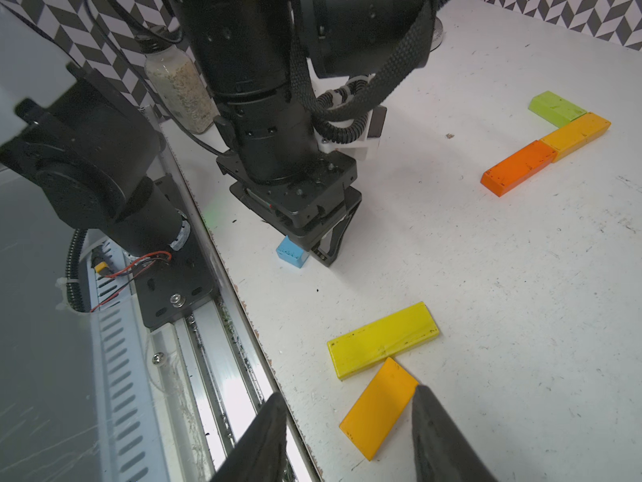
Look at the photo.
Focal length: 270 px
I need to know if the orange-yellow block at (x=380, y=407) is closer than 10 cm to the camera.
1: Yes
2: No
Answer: 2
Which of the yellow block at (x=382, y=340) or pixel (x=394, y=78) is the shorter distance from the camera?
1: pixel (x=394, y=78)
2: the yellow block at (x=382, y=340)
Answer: 1
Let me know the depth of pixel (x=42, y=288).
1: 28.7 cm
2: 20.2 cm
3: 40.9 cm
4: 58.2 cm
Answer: 1
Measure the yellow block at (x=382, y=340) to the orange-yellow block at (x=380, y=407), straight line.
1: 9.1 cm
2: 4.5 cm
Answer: 2
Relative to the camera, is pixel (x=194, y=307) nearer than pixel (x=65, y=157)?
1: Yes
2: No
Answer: 2
